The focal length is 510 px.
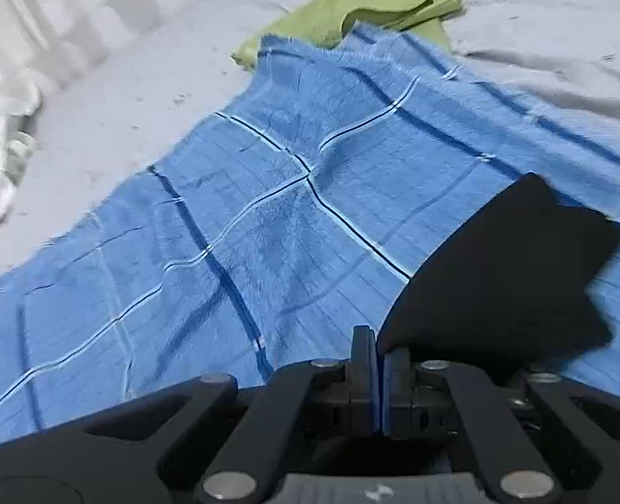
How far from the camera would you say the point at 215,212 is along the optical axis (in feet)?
1.398

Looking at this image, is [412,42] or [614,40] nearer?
[614,40]

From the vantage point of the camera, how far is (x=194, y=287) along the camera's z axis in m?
0.371

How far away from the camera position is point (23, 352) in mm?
417

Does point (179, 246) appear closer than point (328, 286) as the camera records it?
No

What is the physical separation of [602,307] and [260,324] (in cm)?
19.8

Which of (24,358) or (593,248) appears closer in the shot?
(593,248)

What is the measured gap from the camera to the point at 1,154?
83.6 centimetres

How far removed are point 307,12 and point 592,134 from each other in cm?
47.5

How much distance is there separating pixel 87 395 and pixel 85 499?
32.7 centimetres

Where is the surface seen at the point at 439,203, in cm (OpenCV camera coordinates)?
(8.0, -3.0, 31.0)

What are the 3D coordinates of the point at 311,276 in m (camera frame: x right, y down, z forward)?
(0.001, 0.016, 0.322)

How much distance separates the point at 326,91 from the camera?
0.433 meters

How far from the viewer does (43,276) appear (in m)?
0.490

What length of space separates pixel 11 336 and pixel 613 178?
52.4cm

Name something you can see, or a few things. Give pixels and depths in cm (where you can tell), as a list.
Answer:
- blanket [264, 246]: 36.3 cm
- green cloth [366, 7]: 50.5 cm
- pants [502, 278]

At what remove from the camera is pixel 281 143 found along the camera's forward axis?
44.5cm

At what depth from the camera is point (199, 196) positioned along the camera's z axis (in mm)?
454
